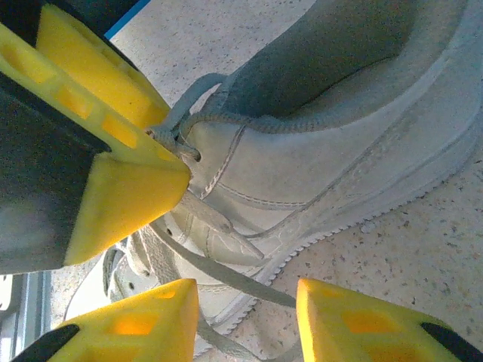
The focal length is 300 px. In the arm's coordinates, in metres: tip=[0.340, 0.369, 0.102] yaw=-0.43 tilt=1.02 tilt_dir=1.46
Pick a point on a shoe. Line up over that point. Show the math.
Shoe: pixel (348, 118)
Spot straight below the gripper: (320, 312)
Gap right in the picture ≈ 0.040 m
Gap up in the picture ≈ 0.049 m
Picture right, in the arm's axes = (cos(yaw), sin(yaw)) = (cos(-0.43), sin(-0.43)) = (0.909, -0.417)
Picture up, in the arm's axes = (-sin(yaw), cos(yaw)) = (0.417, 0.909)
Move = gap right × picture right + gap up × picture up = 0.040 × (0.909, -0.417) + 0.049 × (0.417, 0.909) = (0.057, 0.028) m
New position = tip + move = (0.340, 0.369) + (0.057, 0.028) = (0.397, 0.397) m
Length of the move = √(0.057² + 0.028²) = 0.064 m
Lined up before moving (within 0.02 m)? 0.064 ≥ 0.02, so no
